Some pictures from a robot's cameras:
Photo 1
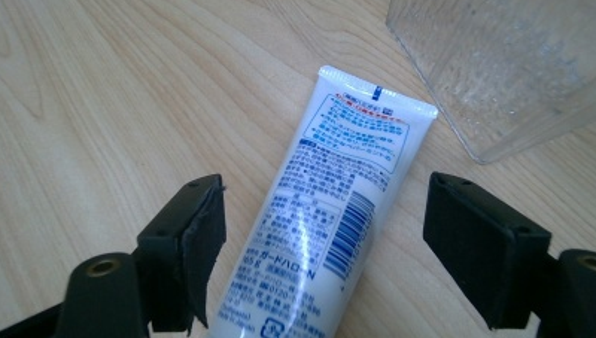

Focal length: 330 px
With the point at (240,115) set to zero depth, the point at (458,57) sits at -27 mm.
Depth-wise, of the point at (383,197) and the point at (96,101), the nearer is the point at (383,197).
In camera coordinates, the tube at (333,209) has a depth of 119 mm.
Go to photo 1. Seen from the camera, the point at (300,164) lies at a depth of 130 mm.
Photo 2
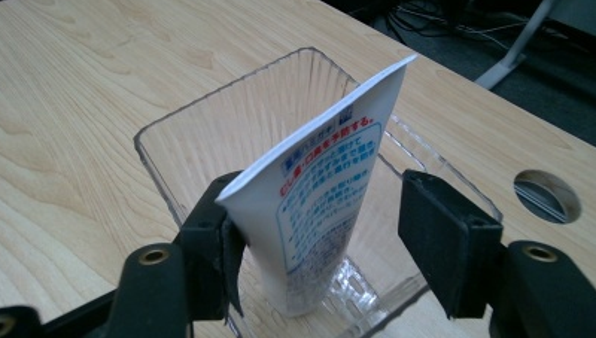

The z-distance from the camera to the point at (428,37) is 1544 mm.
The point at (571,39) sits 1576 mm from the camera.
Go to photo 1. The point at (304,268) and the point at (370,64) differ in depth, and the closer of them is the point at (304,268).
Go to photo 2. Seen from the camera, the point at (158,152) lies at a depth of 145 mm.
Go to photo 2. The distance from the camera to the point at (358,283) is 202 mm.
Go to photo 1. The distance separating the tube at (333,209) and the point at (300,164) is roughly 23 mm.
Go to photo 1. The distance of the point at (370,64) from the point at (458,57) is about 49 mm.
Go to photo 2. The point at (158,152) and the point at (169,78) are 192 mm apart.
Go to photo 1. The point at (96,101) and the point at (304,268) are 140 mm apart.
